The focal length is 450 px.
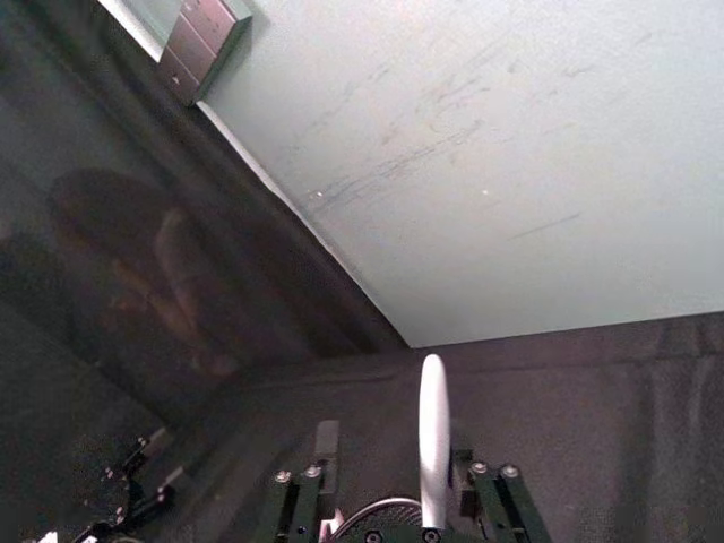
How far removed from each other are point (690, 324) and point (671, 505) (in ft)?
0.430

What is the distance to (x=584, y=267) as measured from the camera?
70.6cm

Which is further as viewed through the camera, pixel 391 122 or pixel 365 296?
pixel 365 296

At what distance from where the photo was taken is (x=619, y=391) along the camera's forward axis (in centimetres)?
31.5

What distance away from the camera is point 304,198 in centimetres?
95.1

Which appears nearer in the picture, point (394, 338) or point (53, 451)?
point (53, 451)

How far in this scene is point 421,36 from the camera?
600 mm

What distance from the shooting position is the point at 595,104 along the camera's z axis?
545 mm

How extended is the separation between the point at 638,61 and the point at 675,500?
1.516ft

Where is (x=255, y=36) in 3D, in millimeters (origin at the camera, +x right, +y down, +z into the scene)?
(-177, -394, 739)

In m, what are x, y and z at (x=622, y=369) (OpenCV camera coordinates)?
(0.193, 0.071, 0.326)

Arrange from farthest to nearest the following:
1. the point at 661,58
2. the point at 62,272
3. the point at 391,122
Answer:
the point at 62,272 > the point at 391,122 > the point at 661,58

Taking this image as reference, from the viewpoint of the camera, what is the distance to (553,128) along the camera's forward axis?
590mm

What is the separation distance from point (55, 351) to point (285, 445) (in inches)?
21.28

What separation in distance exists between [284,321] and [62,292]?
0.436 metres

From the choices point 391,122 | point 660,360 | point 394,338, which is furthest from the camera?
point 394,338

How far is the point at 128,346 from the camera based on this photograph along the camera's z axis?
0.885 meters

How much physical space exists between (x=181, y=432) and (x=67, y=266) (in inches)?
15.30

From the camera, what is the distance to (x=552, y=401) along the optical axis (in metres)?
0.347

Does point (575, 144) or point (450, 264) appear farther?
point (450, 264)

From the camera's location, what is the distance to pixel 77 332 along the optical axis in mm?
838

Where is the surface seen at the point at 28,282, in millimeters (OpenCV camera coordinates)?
(-601, 17, 798)

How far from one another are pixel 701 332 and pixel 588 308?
0.474 metres
